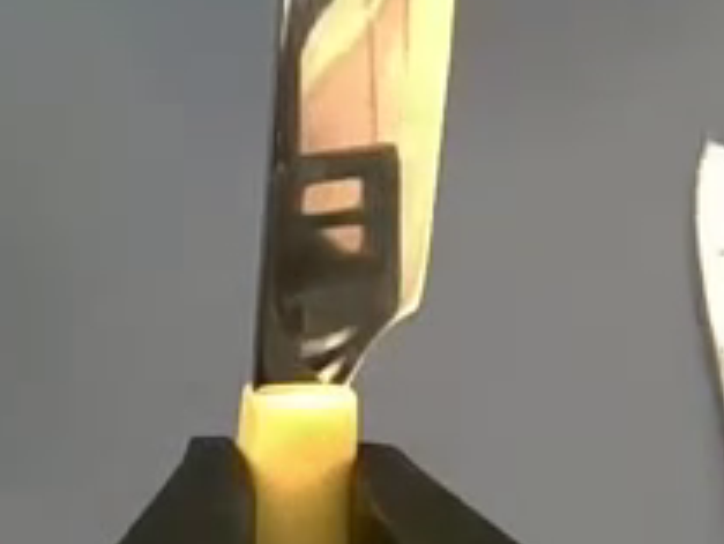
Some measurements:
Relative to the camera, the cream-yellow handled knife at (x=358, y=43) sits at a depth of 95 mm.
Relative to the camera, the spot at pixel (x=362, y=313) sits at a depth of 100 mm.
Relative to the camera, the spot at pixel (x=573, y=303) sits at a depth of 265 mm.
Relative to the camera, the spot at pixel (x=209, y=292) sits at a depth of 240 mm.
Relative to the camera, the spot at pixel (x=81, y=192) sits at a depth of 233 mm.
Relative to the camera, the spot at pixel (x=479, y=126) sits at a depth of 260 mm.
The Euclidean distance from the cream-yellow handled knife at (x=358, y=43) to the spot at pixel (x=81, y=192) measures 150 mm.
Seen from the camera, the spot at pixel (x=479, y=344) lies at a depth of 258 mm.
